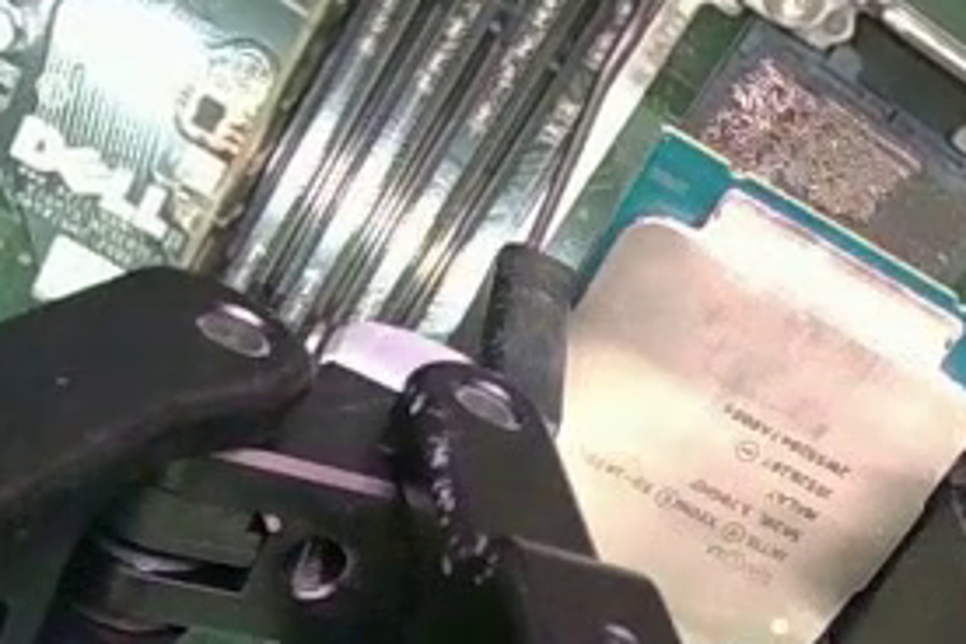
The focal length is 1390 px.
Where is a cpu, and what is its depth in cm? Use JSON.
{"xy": [789, 442], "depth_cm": 14.2}
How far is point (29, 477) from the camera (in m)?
0.080
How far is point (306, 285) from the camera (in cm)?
22.9
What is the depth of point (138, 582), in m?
0.097
